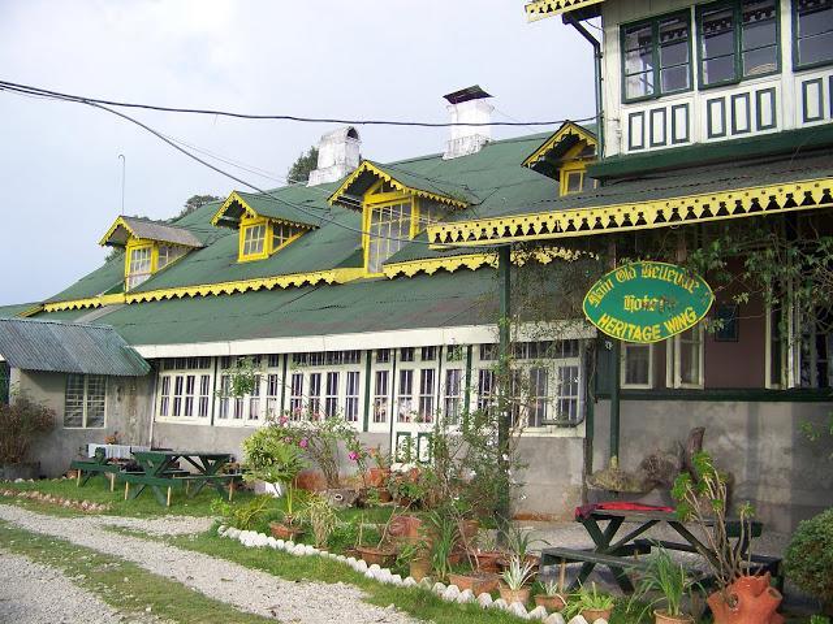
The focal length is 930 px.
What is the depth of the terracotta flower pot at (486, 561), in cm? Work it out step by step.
Edge pixels: (474, 561), (503, 561)
Actual size ≈ 28.5 cm
Size in pixels = 503 - 474 = 29 px
Depth = focal length × actual size / size in pixels = 930 × 28.5 / 29 = 914.0 cm
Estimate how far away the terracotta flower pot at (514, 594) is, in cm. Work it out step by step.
Edge pixels: (499, 592), (530, 594)
Actual size ≈ 27.0 cm
Size in pixels = √((530 - 499)² + (594 - 592)²) = 31 px
Depth = focal length × actual size / size in pixels = 930 × 27.0 / 31 = 810.0 cm
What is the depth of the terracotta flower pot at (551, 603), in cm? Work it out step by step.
Edge pixels: (535, 603), (565, 604)
Actual size ≈ 26.1 cm
Size in pixels = √((565 - 535)² + (604 - 603)²) = 30 px
Depth = focal length × actual size / size in pixels = 930 × 26.1 / 30 = 809.1 cm
